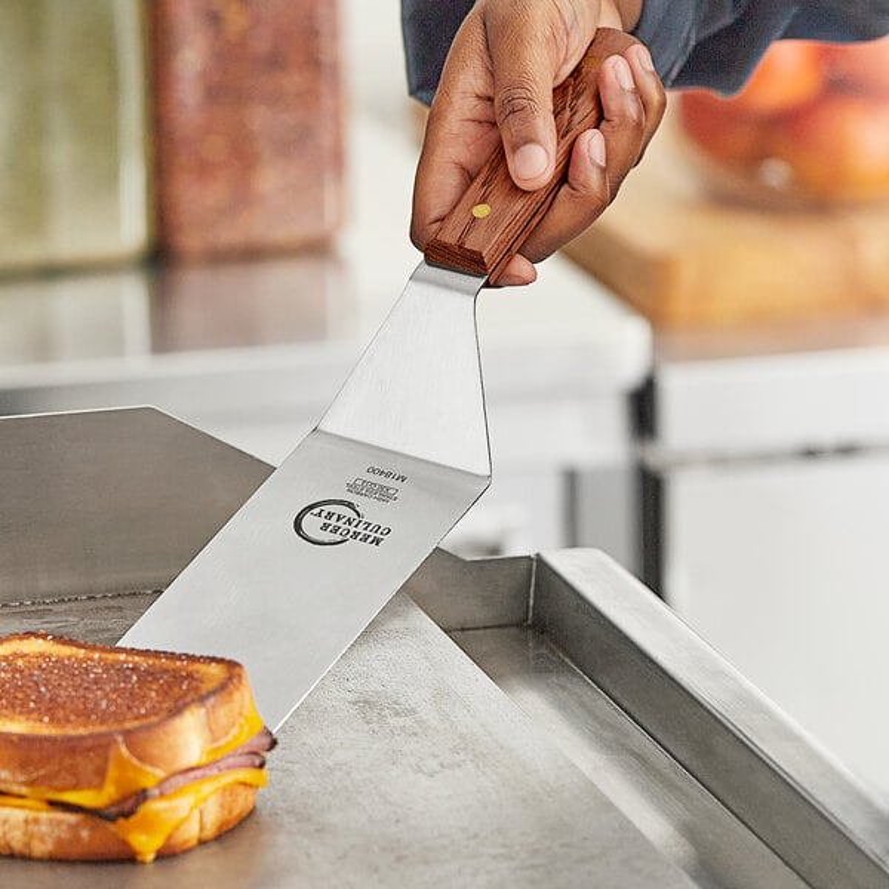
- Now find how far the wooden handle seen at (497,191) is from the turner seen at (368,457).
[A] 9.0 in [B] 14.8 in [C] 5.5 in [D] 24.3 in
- [C]
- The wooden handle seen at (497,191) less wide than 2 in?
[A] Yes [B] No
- [A]
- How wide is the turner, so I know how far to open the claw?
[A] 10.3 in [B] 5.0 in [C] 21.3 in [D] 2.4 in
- [D]
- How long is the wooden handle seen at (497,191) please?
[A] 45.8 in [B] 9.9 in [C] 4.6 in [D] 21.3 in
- [C]
